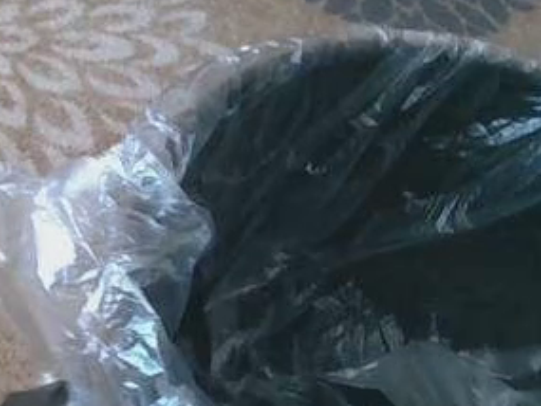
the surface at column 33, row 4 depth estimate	62 centimetres
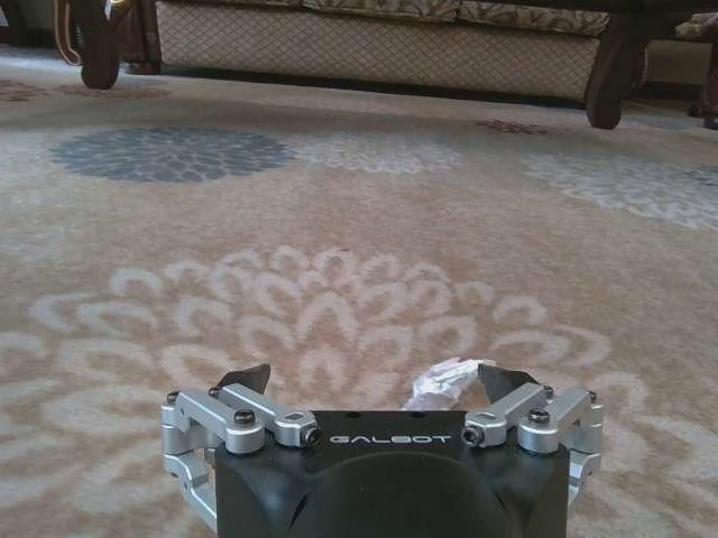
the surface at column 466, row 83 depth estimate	168 centimetres
